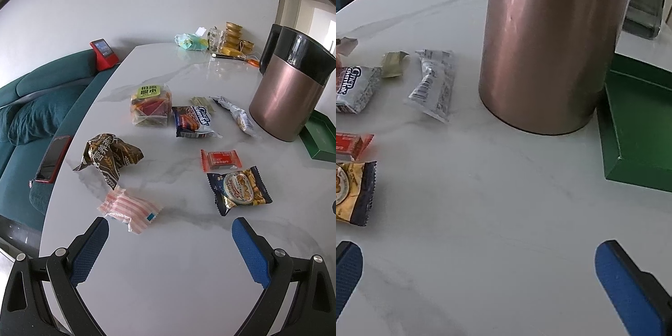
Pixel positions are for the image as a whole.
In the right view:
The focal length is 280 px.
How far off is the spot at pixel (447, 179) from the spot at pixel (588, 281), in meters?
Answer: Approximately 0.150 meters
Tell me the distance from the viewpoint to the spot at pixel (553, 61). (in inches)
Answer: Approximately 9.0 inches
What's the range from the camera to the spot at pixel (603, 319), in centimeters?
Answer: Approximately 18.5 centimeters
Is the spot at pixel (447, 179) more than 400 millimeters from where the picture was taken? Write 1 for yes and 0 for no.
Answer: 0
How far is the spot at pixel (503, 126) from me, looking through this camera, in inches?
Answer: Approximately 11.5 inches
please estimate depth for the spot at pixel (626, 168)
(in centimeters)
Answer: Approximately 25.1 centimeters
